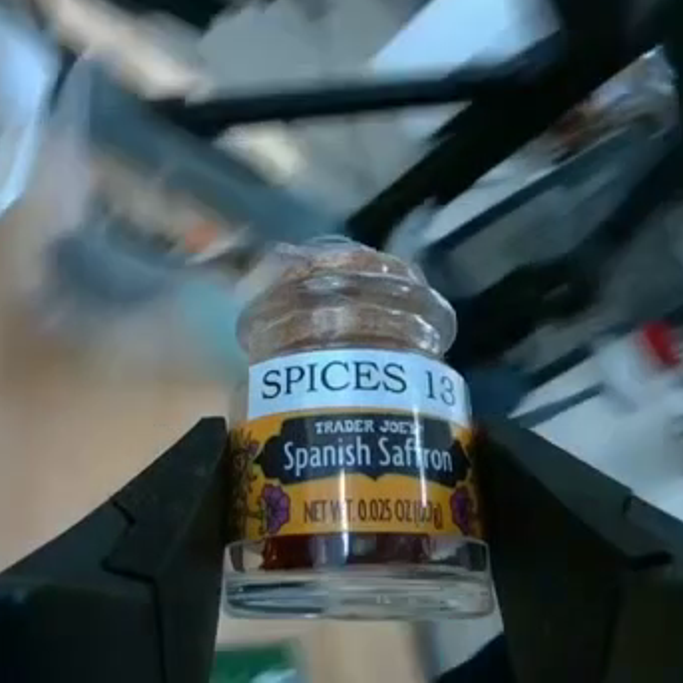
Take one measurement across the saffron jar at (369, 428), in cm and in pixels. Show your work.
Physical size ≈ 3.5 cm
Edge pixels: (231, 428), (470, 428)
Apparent size = 470 − 231 = 239 px
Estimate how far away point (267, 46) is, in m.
3.106
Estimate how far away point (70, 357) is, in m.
0.322
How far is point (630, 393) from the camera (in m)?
1.483
